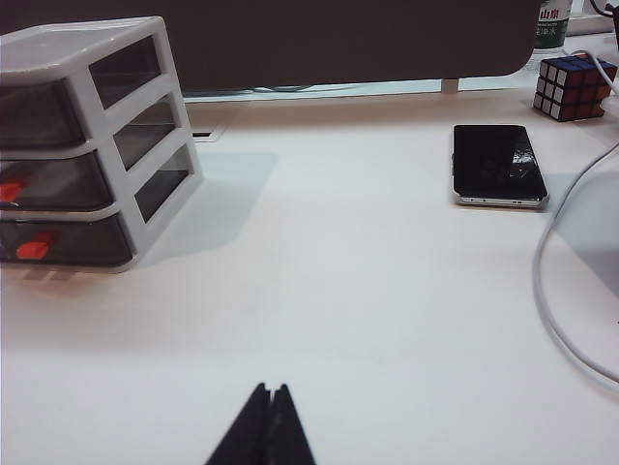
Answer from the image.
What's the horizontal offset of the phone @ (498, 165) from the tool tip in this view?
That's 7.1 in right.
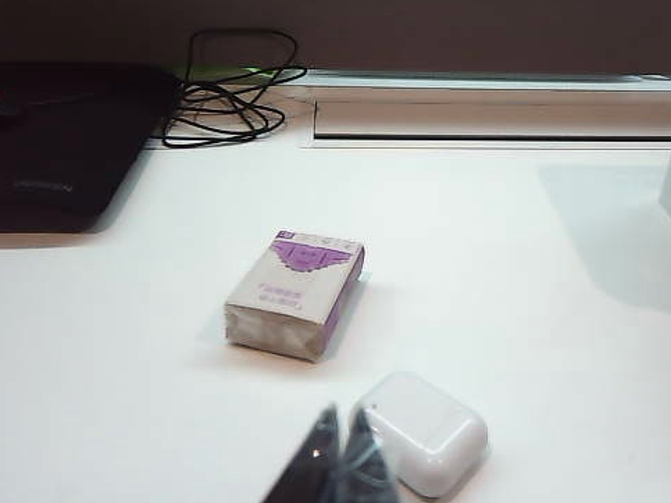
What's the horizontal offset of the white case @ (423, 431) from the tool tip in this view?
That's 0.6 in right.
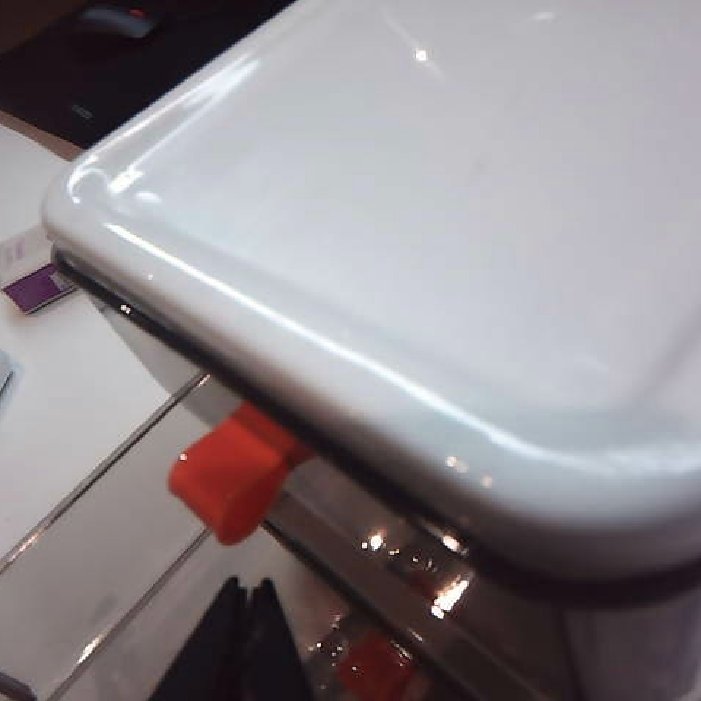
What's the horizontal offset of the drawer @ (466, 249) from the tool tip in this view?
That's 1.1 in right.
